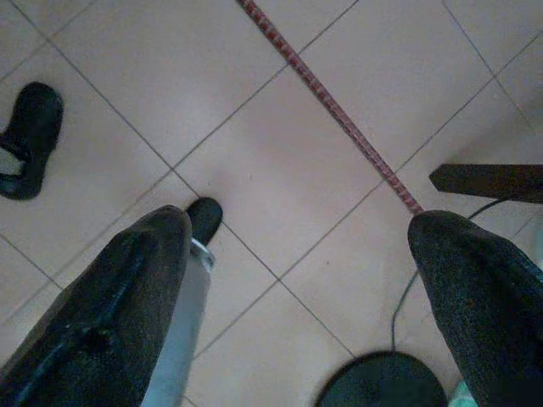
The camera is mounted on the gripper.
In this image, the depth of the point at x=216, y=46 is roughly 60.1 cm.
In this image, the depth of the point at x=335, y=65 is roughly 63.8 cm.
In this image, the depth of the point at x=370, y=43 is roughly 64.4 cm.
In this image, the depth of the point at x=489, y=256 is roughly 6.9 cm.
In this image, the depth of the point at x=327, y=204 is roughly 67.3 cm.
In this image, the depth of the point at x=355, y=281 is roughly 70.3 cm.
